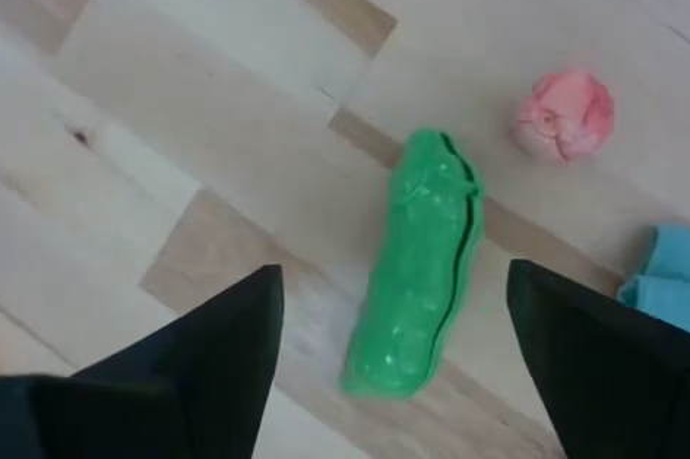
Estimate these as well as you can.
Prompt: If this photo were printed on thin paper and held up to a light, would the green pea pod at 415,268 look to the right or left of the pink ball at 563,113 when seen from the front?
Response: left

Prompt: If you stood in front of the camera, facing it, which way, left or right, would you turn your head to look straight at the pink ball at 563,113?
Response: left

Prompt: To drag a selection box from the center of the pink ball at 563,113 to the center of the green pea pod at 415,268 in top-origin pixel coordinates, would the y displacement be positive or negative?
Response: positive

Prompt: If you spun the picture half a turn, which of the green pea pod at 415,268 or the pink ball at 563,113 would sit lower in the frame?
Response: the pink ball

